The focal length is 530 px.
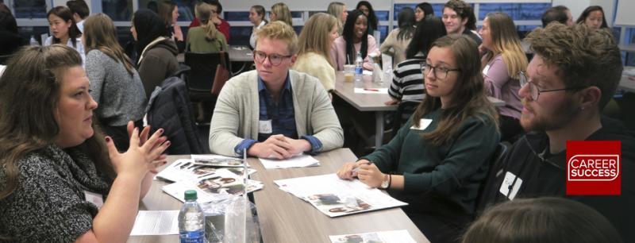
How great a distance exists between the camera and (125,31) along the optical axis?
9.12 m

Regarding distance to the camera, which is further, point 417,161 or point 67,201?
point 417,161

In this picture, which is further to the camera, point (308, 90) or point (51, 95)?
point (308, 90)

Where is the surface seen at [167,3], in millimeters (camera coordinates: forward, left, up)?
(6500, 1846, 1447)

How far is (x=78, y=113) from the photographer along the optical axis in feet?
5.01

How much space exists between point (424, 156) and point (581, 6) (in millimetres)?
7982

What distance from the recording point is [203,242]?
4.80ft

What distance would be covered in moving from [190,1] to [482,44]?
6218 mm

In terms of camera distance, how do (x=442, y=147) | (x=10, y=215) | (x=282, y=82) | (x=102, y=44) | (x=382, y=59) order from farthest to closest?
(x=382, y=59)
(x=102, y=44)
(x=282, y=82)
(x=442, y=147)
(x=10, y=215)

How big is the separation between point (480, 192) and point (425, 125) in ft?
1.23

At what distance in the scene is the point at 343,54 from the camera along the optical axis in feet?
19.5

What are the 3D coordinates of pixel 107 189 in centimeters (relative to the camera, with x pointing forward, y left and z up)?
(171, 68, -22)

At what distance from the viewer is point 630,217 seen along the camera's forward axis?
1.28 metres

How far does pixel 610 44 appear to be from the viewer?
4.72 feet

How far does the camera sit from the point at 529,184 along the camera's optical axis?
1610 mm

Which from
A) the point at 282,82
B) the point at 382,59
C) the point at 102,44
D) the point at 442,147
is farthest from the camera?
the point at 382,59

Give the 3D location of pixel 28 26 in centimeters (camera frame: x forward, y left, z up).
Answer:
(878, 480, 157)

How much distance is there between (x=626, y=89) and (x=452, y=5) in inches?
72.5

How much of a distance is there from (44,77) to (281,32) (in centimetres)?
134

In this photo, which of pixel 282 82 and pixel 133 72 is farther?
pixel 133 72

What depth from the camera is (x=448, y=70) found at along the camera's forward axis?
7.72 ft

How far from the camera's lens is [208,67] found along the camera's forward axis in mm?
5773

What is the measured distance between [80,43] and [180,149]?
3.01 m
